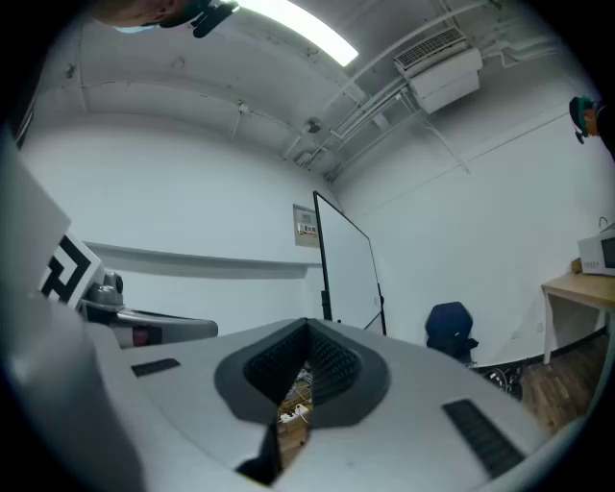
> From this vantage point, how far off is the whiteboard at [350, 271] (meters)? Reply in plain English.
Its depth is about 0.94m.
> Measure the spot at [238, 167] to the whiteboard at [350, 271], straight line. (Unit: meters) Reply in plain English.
Estimated: 1.56m.
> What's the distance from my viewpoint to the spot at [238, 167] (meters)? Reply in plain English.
I'd estimate 1.42m.
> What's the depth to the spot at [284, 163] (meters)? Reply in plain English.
Depth: 1.93m.
